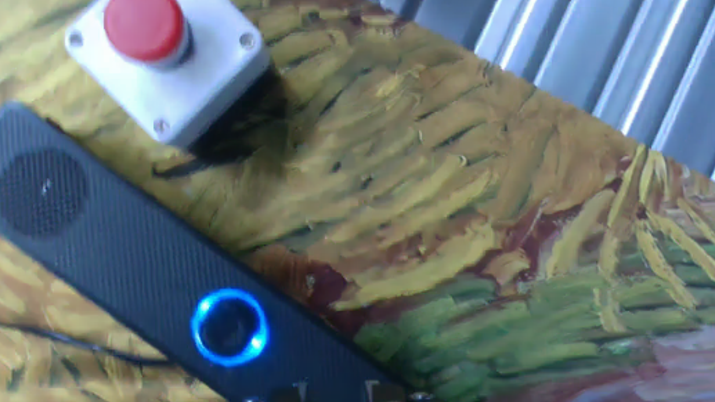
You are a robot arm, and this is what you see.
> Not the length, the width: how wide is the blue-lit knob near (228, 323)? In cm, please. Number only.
3.6
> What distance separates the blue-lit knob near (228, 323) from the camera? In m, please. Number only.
0.300
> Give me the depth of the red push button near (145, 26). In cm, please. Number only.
25.9
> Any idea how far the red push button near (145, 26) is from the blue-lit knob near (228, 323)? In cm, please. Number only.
13.9
